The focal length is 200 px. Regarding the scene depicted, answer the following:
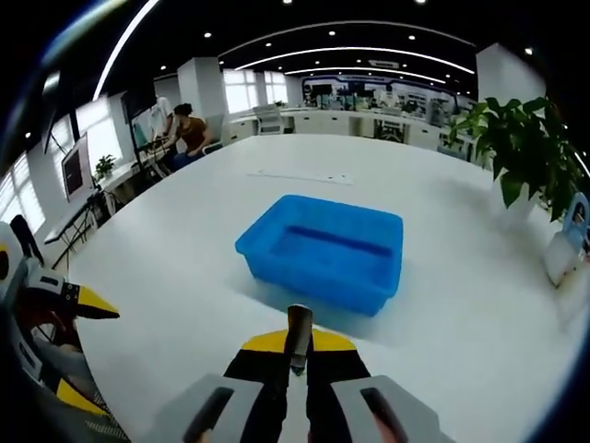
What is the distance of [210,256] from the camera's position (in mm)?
269

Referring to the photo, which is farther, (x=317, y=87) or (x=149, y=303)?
(x=317, y=87)

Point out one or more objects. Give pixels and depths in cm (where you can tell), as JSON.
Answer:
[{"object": "distant desk", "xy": [241, 130], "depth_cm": 283.8}, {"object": "green potted plant", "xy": [525, 147]}, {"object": "blue container", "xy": [323, 248], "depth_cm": 25.9}]

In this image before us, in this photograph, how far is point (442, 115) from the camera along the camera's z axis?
1763mm

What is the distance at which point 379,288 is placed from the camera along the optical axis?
14.7 centimetres

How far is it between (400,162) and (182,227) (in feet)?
2.04

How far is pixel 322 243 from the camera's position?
26.7cm

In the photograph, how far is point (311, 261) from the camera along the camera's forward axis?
24.4 cm

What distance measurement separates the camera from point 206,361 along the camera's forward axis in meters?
0.15

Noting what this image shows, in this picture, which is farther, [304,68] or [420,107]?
[304,68]

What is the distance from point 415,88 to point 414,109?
64.8 cm

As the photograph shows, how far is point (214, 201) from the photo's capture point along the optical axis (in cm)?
40.4

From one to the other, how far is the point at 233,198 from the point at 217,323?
286mm

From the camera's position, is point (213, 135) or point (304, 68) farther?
point (304, 68)

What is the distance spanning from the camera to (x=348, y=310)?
7.35 inches

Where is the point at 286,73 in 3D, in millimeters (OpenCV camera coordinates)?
(-370, -5232, 4714)

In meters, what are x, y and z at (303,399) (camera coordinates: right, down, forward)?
(0.005, 0.138, 0.121)

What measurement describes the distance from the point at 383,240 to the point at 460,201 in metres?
0.30
